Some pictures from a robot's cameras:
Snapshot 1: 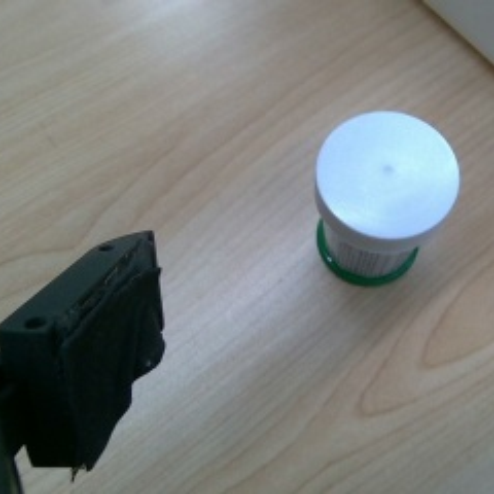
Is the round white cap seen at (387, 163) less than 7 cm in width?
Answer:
Yes
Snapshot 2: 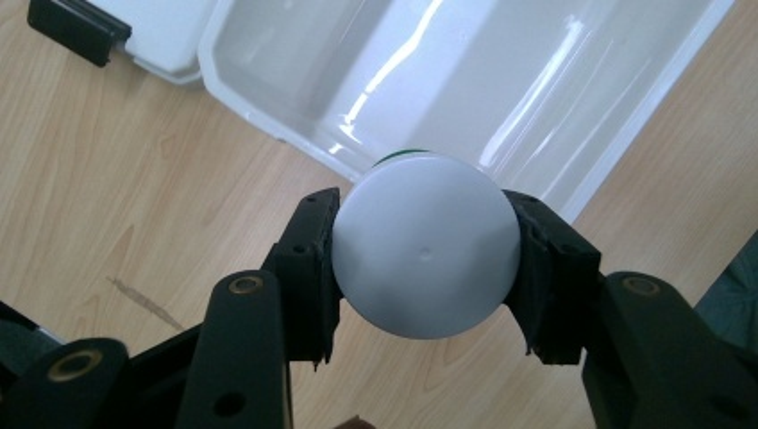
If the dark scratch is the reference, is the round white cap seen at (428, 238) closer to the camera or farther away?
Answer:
closer
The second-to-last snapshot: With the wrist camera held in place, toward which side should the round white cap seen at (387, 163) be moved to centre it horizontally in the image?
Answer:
left
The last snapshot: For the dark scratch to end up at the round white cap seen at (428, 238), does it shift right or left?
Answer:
right
